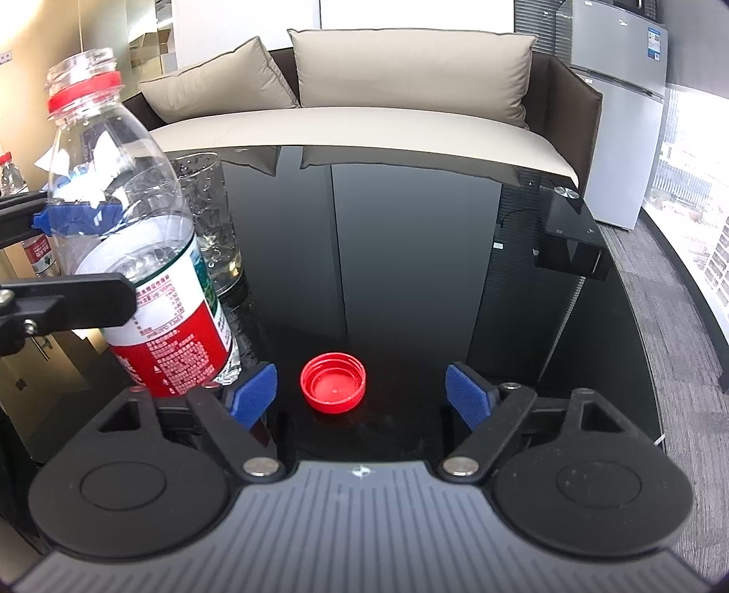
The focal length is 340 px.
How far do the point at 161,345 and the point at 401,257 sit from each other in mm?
214

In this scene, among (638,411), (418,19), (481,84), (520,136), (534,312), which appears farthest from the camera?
(418,19)

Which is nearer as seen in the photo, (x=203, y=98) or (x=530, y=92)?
(x=530, y=92)

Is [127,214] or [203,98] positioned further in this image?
[203,98]

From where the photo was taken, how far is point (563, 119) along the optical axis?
0.779 meters

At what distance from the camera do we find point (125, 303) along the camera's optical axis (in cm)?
9.9

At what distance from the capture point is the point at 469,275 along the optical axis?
0.267 m

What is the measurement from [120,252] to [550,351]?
24.1 cm

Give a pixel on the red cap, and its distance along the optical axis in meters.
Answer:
(333, 382), 0.183 meters

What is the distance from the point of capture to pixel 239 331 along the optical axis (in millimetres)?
233

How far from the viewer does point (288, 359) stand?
21.1 centimetres

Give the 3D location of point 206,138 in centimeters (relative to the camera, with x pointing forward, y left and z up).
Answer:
(94.8, 51.9, 49.1)

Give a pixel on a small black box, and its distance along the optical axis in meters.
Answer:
[572, 242], 0.300 meters

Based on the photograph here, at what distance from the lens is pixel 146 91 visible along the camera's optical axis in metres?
1.332

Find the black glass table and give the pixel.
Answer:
[410,256]

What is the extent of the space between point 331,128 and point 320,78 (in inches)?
19.94

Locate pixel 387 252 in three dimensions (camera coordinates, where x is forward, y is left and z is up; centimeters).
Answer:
(30.1, -2.0, 3.2)

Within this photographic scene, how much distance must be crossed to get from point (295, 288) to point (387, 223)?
0.420 ft

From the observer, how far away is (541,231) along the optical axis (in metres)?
0.318

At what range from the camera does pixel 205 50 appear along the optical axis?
58.18 inches
